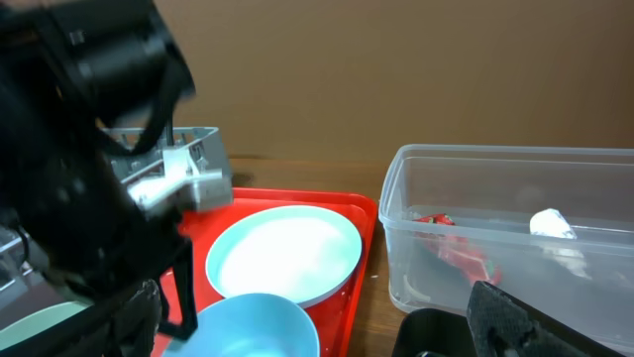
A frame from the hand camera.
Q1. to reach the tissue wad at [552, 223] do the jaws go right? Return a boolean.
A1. true

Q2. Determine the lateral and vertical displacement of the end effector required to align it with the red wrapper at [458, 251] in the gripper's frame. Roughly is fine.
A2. Shift 12 cm right and 9 cm down.

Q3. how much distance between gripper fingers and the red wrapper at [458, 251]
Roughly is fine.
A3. The red wrapper at [458, 251] is 20 cm away.

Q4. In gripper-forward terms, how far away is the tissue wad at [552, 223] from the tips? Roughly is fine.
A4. 22 cm.

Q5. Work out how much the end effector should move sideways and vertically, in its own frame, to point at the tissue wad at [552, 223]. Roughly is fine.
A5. It's 25 cm right and 12 cm down in the gripper's frame.

